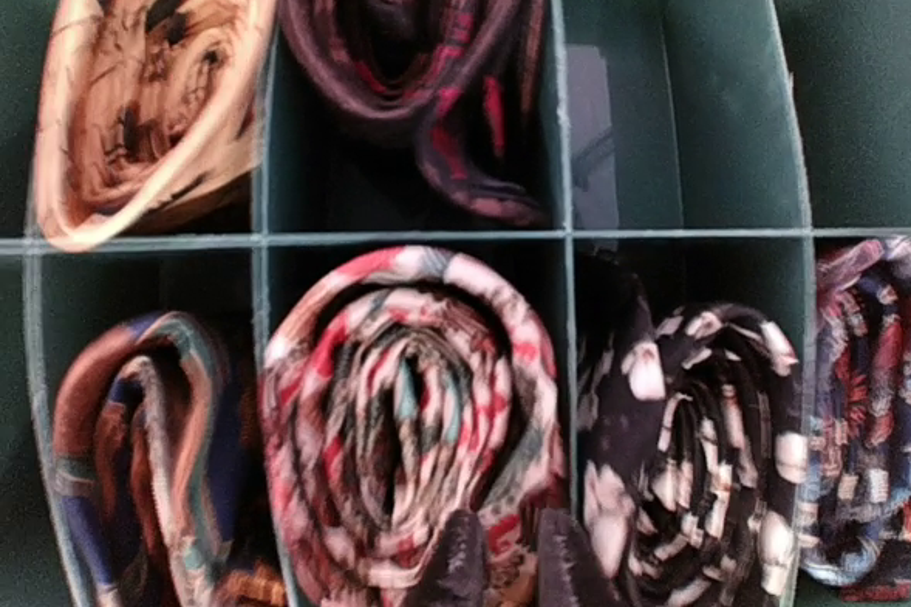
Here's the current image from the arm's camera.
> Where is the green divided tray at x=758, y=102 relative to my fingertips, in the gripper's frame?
Right: 6.7 centimetres, up: 7.3 centimetres, forward: 6.8 centimetres.
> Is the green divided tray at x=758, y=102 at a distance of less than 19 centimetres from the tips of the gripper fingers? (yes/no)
Yes.
